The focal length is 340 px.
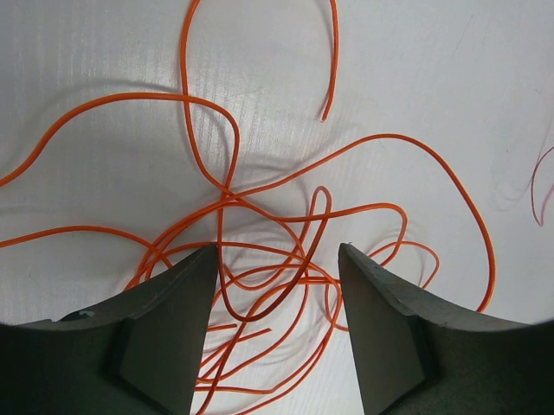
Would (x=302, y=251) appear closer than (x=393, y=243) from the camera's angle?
Yes

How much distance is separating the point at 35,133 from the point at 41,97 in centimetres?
1.2

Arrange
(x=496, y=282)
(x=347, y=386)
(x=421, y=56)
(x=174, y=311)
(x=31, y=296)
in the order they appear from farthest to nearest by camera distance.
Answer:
(x=496, y=282) > (x=347, y=386) > (x=421, y=56) > (x=31, y=296) > (x=174, y=311)

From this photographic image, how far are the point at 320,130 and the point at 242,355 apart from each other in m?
0.122

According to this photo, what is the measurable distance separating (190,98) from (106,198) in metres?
0.048

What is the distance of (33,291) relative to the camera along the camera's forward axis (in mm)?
124

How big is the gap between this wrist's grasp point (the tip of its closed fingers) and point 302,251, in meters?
0.030

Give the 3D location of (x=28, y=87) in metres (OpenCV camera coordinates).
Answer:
(-0.071, -0.040, 0.103)

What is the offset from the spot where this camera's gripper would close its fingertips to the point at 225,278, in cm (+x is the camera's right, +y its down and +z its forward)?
(-1.7, 1.1, 0.9)

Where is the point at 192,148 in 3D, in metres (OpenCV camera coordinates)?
(-0.028, -0.027, 0.131)

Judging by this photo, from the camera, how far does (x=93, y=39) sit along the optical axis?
0.348ft

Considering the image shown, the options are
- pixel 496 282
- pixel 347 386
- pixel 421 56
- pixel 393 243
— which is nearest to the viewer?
pixel 421 56

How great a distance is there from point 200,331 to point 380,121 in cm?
12.8

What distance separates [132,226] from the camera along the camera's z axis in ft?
0.430

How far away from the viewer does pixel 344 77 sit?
0.150m

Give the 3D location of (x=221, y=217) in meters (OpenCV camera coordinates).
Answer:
(-0.019, 0.000, 0.146)

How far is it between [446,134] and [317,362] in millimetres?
157

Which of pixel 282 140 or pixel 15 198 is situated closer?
pixel 15 198

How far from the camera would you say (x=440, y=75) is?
174 millimetres

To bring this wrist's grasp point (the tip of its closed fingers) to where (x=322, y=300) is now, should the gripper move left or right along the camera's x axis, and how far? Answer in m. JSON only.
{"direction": "right", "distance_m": 0.034}

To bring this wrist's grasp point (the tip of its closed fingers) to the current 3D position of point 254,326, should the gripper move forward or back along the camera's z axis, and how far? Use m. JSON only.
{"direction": "forward", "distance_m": 0.027}

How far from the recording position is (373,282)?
98mm

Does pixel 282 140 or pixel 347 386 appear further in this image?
pixel 347 386

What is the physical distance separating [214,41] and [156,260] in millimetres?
87

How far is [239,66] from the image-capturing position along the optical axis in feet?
0.421

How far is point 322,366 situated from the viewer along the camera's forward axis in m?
0.214

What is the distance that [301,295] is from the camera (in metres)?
0.184
